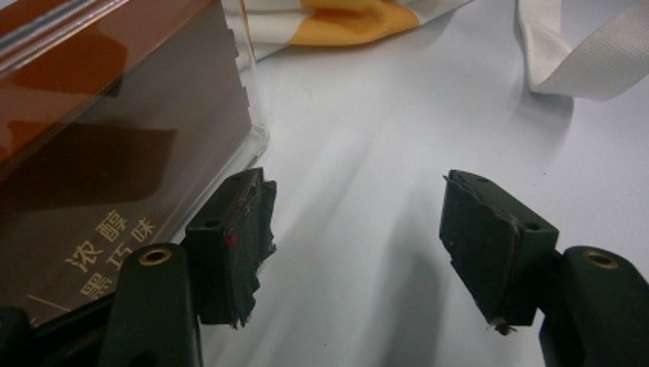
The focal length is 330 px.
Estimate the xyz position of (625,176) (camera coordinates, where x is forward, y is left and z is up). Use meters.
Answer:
(0.133, -0.121, 0.003)

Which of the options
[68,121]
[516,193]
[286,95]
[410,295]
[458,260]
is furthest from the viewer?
[286,95]

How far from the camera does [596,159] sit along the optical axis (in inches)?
5.42

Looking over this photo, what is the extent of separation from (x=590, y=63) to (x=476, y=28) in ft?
0.262

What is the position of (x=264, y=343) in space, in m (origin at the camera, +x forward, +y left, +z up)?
(0.099, 0.018, -0.048)

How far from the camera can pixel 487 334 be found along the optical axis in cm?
10.1

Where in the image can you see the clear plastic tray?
[256,144]

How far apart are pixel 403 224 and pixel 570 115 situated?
0.100 meters

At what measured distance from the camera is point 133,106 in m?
0.079

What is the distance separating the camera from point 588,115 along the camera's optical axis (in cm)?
15.1

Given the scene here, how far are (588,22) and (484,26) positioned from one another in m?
0.061

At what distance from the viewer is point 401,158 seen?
13.7cm

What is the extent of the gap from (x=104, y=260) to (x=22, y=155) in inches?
1.43

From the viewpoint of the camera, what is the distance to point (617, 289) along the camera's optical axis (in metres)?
0.054

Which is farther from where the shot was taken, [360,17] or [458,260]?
[360,17]

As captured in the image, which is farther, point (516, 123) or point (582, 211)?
point (516, 123)

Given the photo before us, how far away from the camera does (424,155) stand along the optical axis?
0.138 m

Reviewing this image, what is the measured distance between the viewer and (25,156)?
0.201 ft
